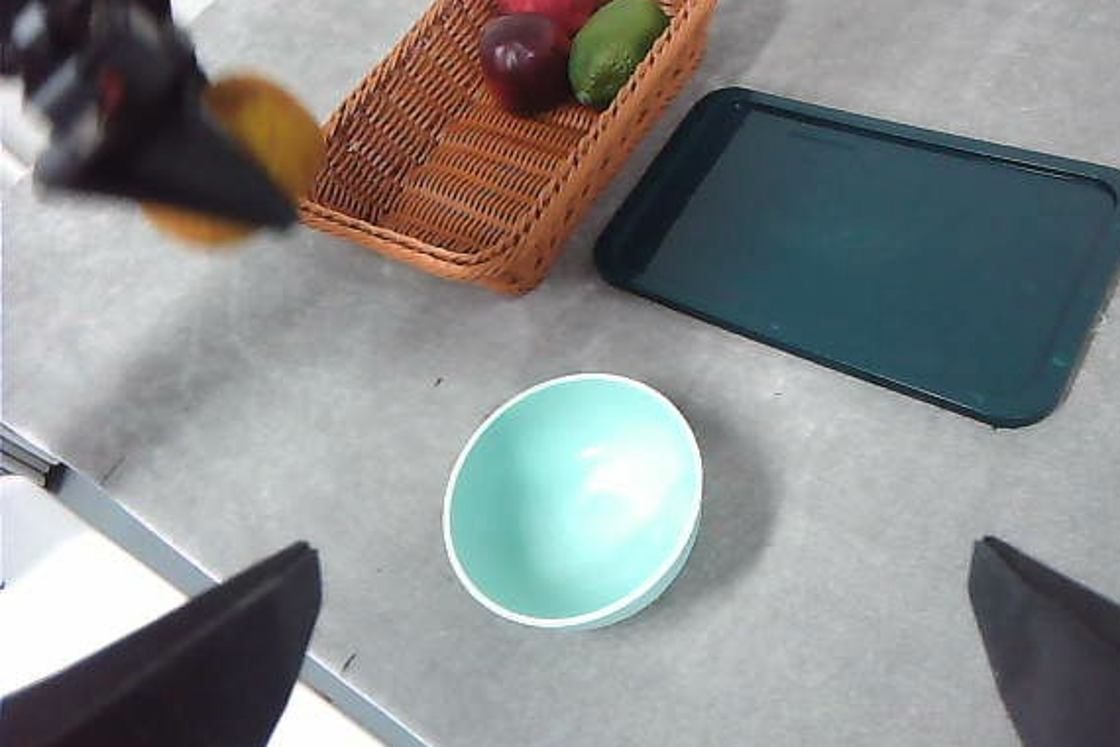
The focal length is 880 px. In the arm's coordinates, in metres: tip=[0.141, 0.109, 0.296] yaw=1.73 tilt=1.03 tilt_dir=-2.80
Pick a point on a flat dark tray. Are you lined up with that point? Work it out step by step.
Flat dark tray: at (875, 248)
Spot straight below the gripper: below the image
Offset right in the image ~ 0.052 m
Offset up in the image ~ 0.284 m
Image right, in the arm's axes = (cos(yaw), sin(yaw)) = (cos(1.73), sin(1.73)) = (-0.159, 0.987)
Image up, in the arm's axes = (-sin(yaw), cos(yaw)) = (-0.987, -0.159)
Move = offset right * image right + offset up * image up = 0.052 * (-0.159, 0.987) + 0.284 * (-0.987, -0.159) = (-0.289, 0.006) m
New position = tip + move = (0.141, 0.109) + (-0.289, 0.006) = (-0.148, 0.115) m
Distance to move = sqrt((-0.289)**2 + 0.006**2) = 0.289 m
Lined up (within 0.02 m)? 0.289 >= 0.02, so no
